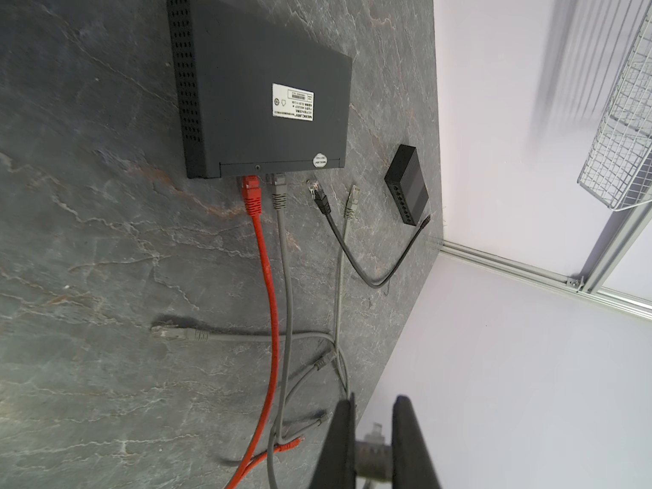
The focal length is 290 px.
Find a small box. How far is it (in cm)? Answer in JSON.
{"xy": [408, 185], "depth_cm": 47.7}
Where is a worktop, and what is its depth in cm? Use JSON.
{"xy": [62, 222], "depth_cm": 16.1}
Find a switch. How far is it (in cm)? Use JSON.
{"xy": [262, 89], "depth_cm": 21.5}
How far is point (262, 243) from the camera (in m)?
0.259
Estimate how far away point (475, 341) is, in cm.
78.9
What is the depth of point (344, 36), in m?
0.305
